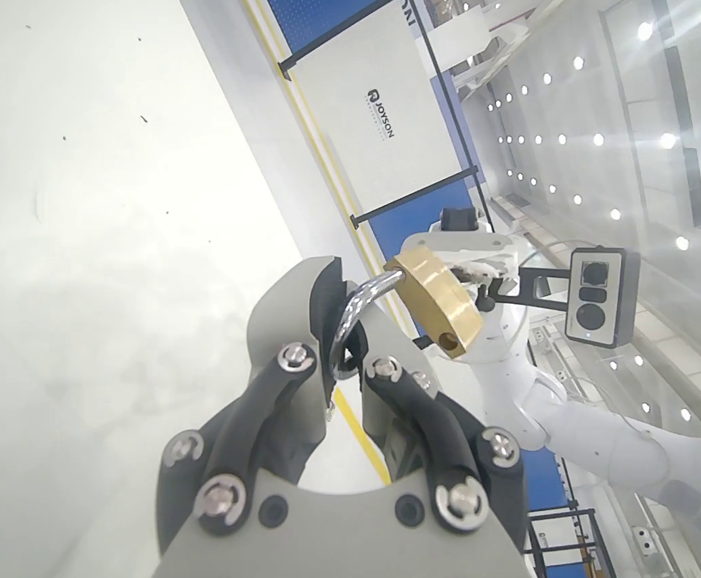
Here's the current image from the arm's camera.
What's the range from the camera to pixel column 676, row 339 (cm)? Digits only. 477.0
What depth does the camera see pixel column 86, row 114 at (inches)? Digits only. 10.5
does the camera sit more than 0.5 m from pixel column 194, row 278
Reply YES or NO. NO.
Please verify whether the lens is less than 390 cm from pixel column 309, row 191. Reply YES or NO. YES.
